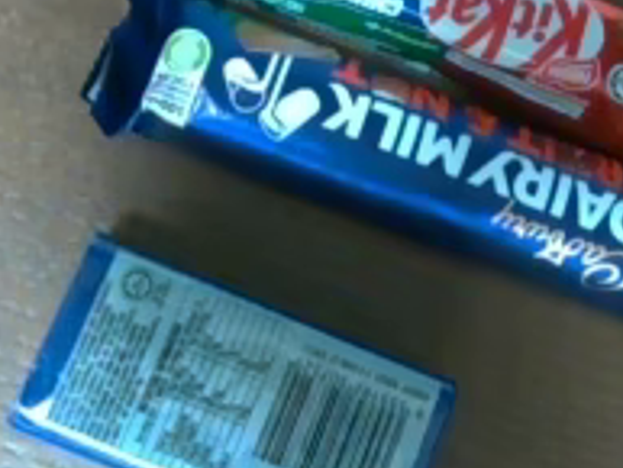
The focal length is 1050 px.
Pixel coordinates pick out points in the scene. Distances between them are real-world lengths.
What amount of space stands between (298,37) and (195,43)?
0.073 feet

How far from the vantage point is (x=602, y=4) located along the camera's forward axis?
223mm

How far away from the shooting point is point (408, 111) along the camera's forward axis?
216 mm

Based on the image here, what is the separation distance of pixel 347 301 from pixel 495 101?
54mm

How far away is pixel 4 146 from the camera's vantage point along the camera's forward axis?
0.222 m

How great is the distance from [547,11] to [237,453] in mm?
111

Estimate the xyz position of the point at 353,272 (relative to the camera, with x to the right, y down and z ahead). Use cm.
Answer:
(0.9, 0.8, 22.9)

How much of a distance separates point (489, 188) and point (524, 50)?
31 millimetres

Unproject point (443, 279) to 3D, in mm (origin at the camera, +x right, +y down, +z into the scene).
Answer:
(29, 10, 231)

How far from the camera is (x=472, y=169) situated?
21.6 centimetres

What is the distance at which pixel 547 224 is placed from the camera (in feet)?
0.715

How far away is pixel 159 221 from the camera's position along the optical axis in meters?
0.224

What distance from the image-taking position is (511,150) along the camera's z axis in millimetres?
219

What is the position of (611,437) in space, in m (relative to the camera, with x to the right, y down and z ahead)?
(0.066, 0.044, 0.232)

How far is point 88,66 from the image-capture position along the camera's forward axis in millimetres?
226

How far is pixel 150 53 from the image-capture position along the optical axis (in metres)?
0.213

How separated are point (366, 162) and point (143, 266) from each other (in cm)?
5.0
